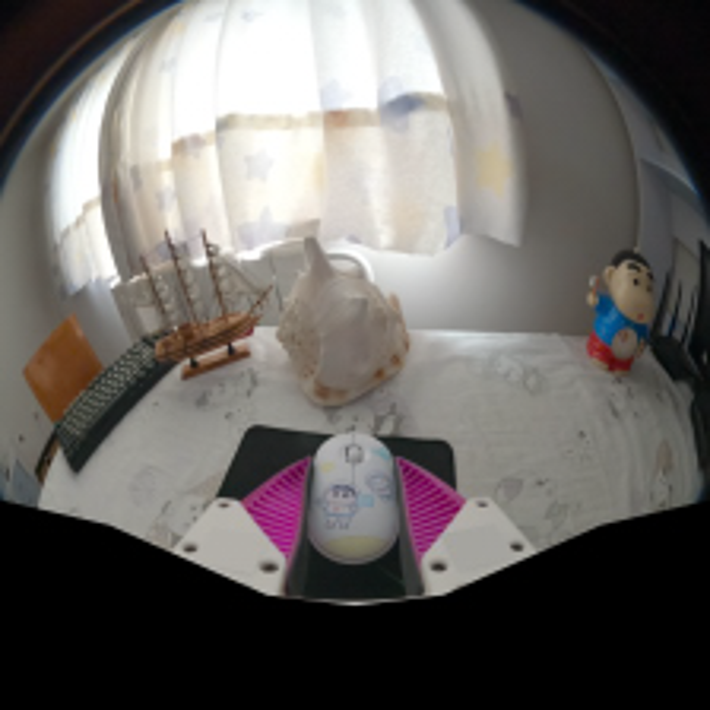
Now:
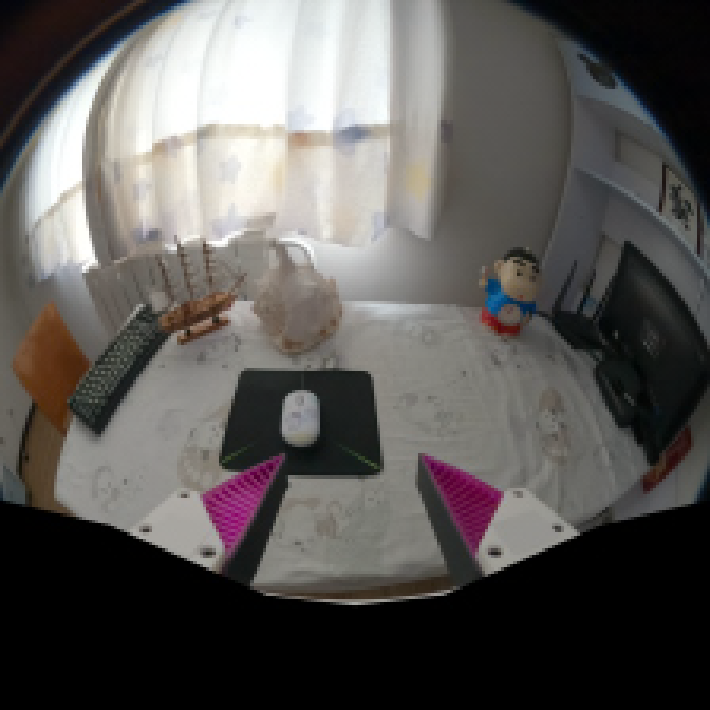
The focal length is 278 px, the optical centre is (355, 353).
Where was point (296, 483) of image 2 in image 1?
hidden
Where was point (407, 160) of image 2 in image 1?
[476, 145]
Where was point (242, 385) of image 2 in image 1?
[244, 450]
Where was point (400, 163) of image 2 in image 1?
[469, 149]
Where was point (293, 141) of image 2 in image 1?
[329, 121]
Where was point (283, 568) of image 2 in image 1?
out of view
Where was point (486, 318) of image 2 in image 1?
[595, 349]
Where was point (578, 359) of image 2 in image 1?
[678, 395]
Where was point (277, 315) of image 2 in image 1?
[306, 346]
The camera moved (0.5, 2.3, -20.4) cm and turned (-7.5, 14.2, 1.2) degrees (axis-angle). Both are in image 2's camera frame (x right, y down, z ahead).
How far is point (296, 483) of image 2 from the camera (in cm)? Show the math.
Match in image 1: hidden, so can't triangulate
Estimated depth: about 36.2 cm
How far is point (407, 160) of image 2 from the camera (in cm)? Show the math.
Match in image 1: (476, 145)
Lens distortion: too large to triangulate
Estimated depth: about 61.8 cm
